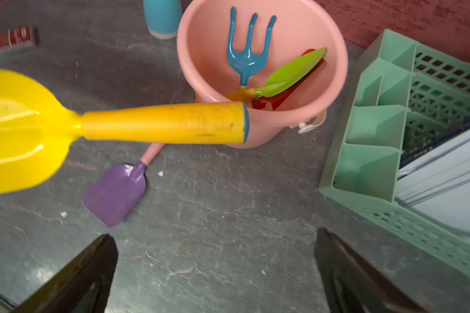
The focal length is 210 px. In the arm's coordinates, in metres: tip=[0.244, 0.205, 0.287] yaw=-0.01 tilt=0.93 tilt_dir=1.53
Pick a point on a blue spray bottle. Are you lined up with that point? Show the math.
Blue spray bottle: pixel (163, 11)
Spot straight below the gripper: (206, 242)
Gap right in the image ≈ -0.098 m
Gap up in the image ≈ 0.391 m
Image right, in the arm's axes = (cos(yaw), sin(yaw)) = (cos(-0.01), sin(-0.01)) = (1.000, -0.010)
Image up, in the arm's axes = (-sin(yaw), cos(yaw)) = (0.010, 1.000)
Move = gap right × image right + gap up × image up = -0.098 × (1.000, -0.010) + 0.391 × (0.010, 1.000) = (-0.094, 0.392) m
Target = tip + move = (0.244, 0.205) + (-0.094, 0.392) = (0.150, 0.597) m
Length of the move = √((-0.094)² + 0.392²) = 0.403 m
Lined up (within 0.02 m)? 0.403 ≥ 0.02, so no
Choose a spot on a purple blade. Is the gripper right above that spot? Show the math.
Purple blade: pixel (112, 197)
Spot straight below the gripper: (206, 242)
Gap right in the image ≈ -0.154 m
Gap up in the image ≈ 0.059 m
Image right, in the arm's axes = (cos(yaw), sin(yaw)) = (cos(-0.01), sin(-0.01)) = (1.000, -0.010)
Image up, in the arm's axes = (-sin(yaw), cos(yaw)) = (0.010, 1.000)
Move = gap right × image right + gap up × image up = -0.154 × (1.000, -0.010) + 0.059 × (0.010, 1.000) = (-0.153, 0.061) m
Target = tip + move = (0.244, 0.205) + (-0.153, 0.061) = (0.091, 0.266) m
Length of the move = √((-0.153)² + 0.061²) = 0.165 m
Lined up (within 0.02 m)? 0.165 ≥ 0.02, so no
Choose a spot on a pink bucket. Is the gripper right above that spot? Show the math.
Pink bucket: pixel (305, 28)
Spot straight below the gripper: (206, 242)
Gap right in the image ≈ 0.139 m
Gap up in the image ≈ 0.266 m
Image right, in the arm's axes = (cos(yaw), sin(yaw)) = (cos(-0.01), sin(-0.01)) = (1.000, -0.010)
Image up, in the arm's axes = (-sin(yaw), cos(yaw)) = (0.010, 1.000)
Move = gap right × image right + gap up × image up = 0.139 × (1.000, -0.010) + 0.266 × (0.010, 1.000) = (0.142, 0.265) m
Target = tip + move = (0.244, 0.205) + (0.142, 0.265) = (0.386, 0.470) m
Length of the move = √(0.142² + 0.265²) = 0.301 m
Lined up (within 0.02 m)? 0.301 ≥ 0.02, so no
